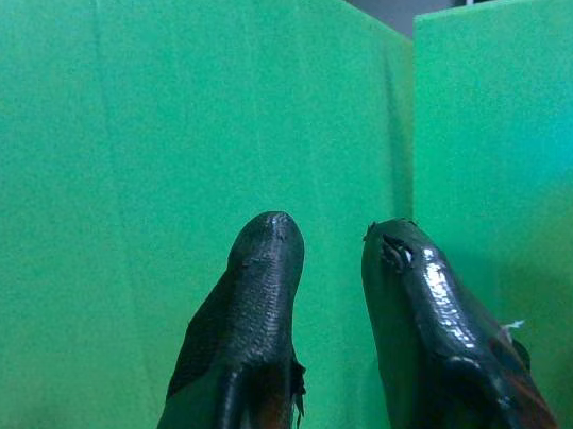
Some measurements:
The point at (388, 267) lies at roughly 7.5 cm from the camera.
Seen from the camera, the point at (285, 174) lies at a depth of 31.0 cm.
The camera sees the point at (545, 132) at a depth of 40.2 cm.
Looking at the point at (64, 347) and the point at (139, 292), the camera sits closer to the point at (64, 347).
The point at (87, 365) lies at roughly 18.8 cm from the camera.
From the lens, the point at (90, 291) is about 19.0 cm away.
